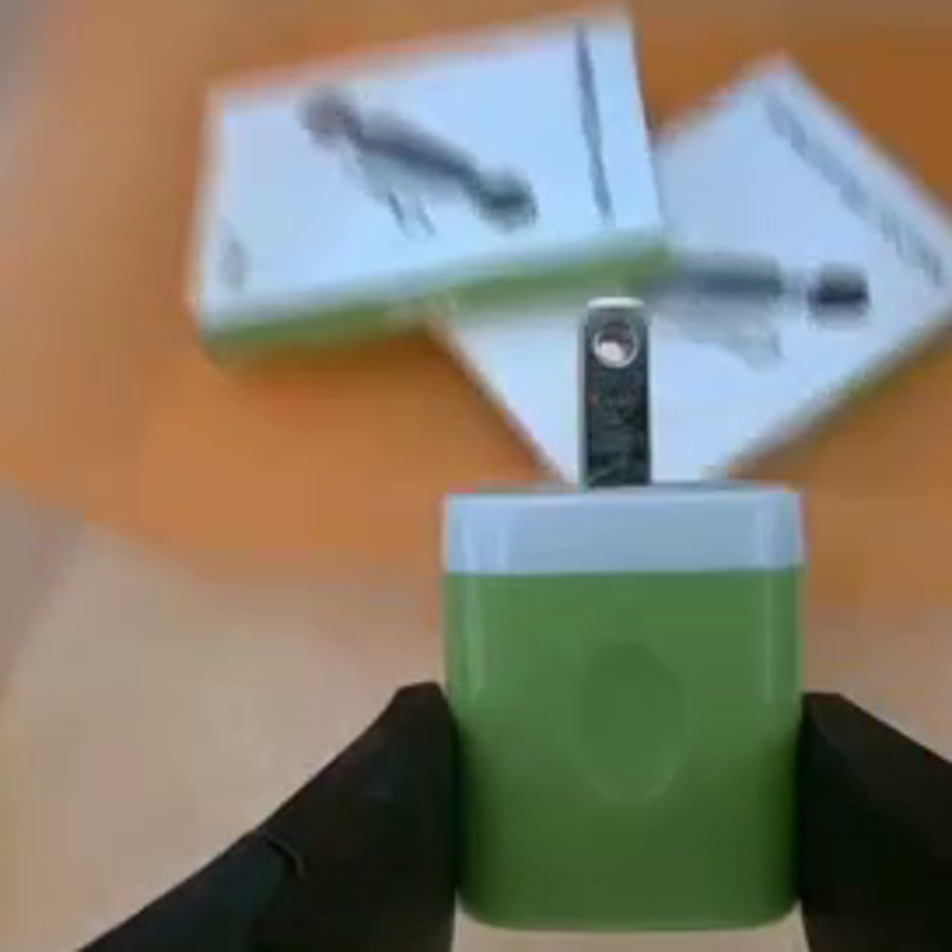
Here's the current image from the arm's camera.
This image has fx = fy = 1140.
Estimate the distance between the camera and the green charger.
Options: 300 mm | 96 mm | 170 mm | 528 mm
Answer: 96 mm
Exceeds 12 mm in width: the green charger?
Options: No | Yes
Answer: Yes
